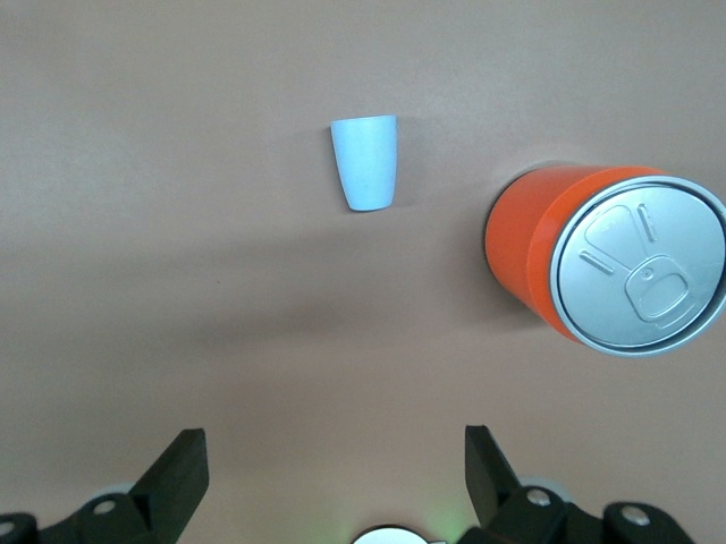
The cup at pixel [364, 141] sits 19.4 inches from the camera.
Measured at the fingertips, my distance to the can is 12.5 inches.
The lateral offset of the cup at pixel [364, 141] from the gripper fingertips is 0.5 inches right.
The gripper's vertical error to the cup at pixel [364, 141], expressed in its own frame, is 6.7 inches up.
